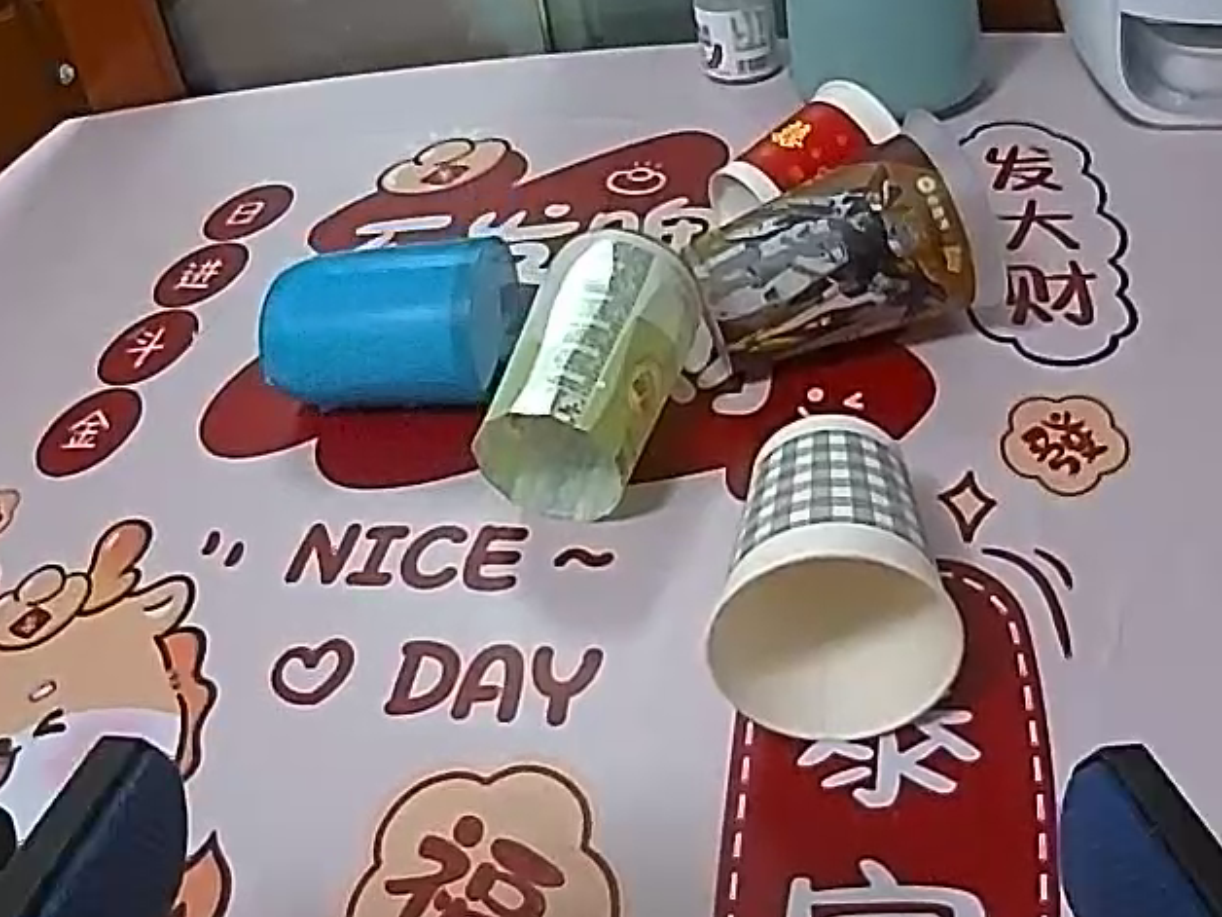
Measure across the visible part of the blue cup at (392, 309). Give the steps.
Real span ≈ 6.7 cm
Endpoints: (390, 248), (397, 407)
Span in pixels = √((397 - 390)² + (407 - 248)²) = 159 px
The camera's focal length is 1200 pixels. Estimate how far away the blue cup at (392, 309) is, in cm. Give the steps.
Distance = focal length × real span / span in pixels = 1200 × 6.7 / 159 = 50.6 cm
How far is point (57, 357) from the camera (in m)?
0.60
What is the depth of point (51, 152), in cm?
85.2
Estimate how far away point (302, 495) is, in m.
0.48
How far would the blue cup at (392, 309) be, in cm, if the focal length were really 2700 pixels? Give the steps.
Distance = focal length × real span / span in pixels = 2700 × 6.7 / 159 = 113.8 cm
